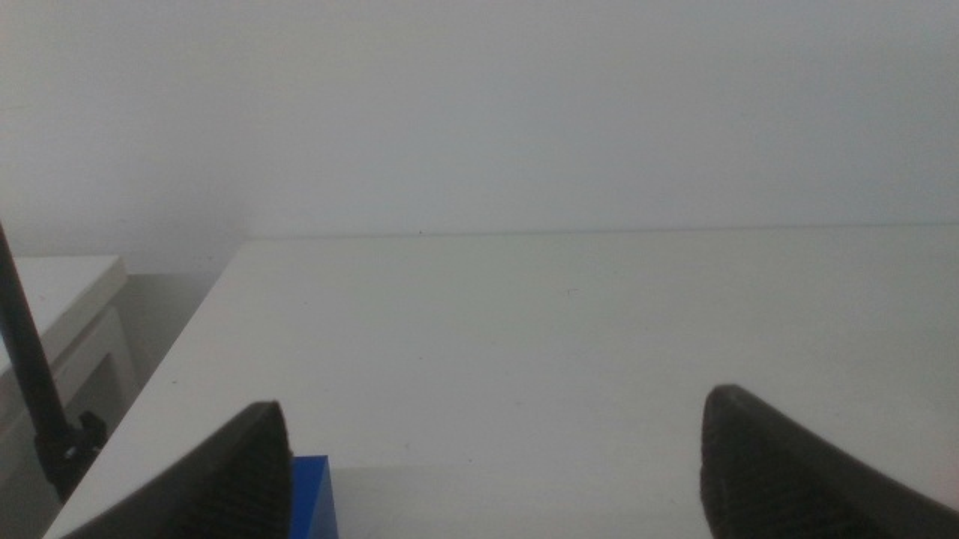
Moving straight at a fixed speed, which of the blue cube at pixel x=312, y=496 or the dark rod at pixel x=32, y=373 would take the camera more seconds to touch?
the dark rod
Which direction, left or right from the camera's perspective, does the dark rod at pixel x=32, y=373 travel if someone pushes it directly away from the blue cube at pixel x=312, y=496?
left
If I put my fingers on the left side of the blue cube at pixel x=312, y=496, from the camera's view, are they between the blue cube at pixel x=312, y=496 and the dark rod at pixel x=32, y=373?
yes
